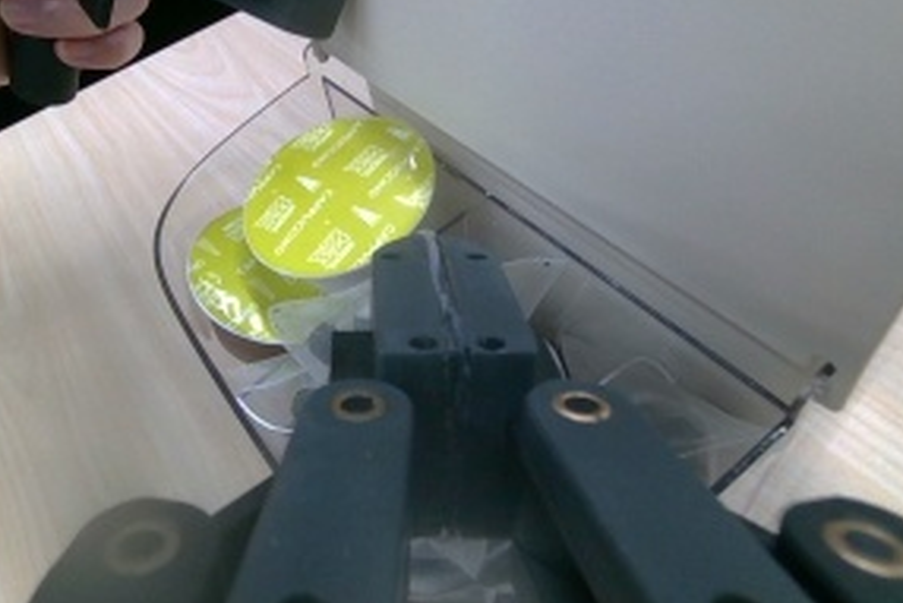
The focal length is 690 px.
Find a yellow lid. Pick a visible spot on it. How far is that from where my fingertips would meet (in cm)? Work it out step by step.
Where the fingertips would meet: pixel (422, 292), depth ~ 11.2 cm
Yellow lid: pixel (342, 187), depth ~ 17.6 cm
Ahead = object depth - fingertip depth = 17.6 - 11.2 = 6.4 cm
Right of the fingertips ~ -1.5 cm
Down from the fingertips ~ -2.3 cm
Total distance = sqrt(ahead**2 + right**2 + down**2) = sqrt(6.4**2 + (-1.5)**2 + (-2.3)**2) = 7.0 cm
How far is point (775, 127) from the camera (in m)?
0.10
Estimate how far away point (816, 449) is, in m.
0.22
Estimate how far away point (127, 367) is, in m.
0.30
